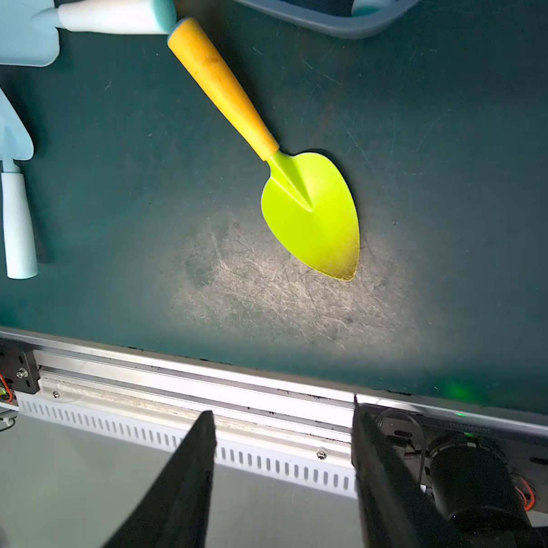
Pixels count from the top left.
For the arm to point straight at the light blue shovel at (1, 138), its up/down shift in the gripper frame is 5 cm up.
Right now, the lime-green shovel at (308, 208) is 19 cm from the gripper tips.
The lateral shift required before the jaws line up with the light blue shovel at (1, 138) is 28 cm to the left.
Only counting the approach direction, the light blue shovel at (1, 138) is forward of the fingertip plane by 26 cm.
